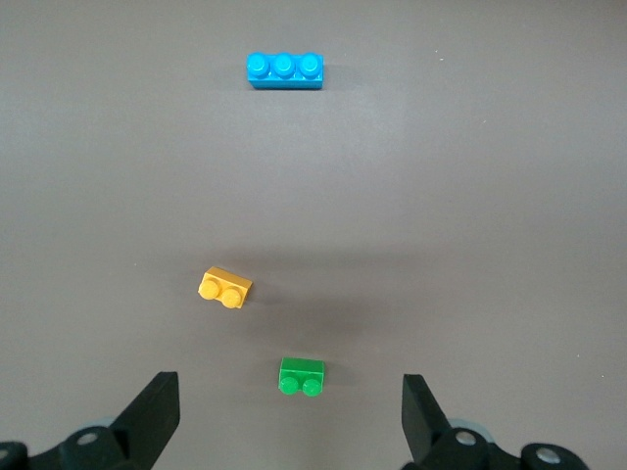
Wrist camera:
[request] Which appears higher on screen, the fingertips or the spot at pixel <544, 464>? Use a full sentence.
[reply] In the picture, the fingertips appear higher than the spot at pixel <544, 464>.
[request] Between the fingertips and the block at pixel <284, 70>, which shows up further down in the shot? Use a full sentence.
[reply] The fingertips are further down in the shot.
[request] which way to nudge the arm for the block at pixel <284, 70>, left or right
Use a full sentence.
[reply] In the photo, the block at pixel <284, 70> is found to the left of the gripper.
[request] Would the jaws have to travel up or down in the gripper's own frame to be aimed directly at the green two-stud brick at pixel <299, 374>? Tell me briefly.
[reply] You'd move down.
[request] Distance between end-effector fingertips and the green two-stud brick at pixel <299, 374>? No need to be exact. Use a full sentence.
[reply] The green two-stud brick at pixel <299, 374> lies roughly 39 cm from the fingertips.
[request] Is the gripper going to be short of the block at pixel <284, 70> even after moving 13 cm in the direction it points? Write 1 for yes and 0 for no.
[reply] 1
